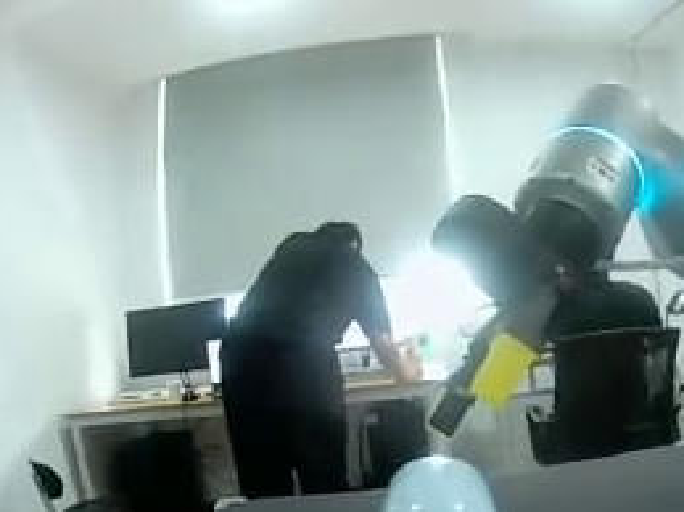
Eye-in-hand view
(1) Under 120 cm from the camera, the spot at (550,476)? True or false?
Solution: true
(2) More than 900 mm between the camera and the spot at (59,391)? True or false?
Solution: true
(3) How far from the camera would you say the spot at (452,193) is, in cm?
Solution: Looks like 281.7 cm.
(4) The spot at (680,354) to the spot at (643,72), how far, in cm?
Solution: About 163.8 cm.
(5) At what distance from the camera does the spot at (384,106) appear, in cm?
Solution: 291.6 cm, roughly.
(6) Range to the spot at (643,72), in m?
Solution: About 2.763 m from the camera.
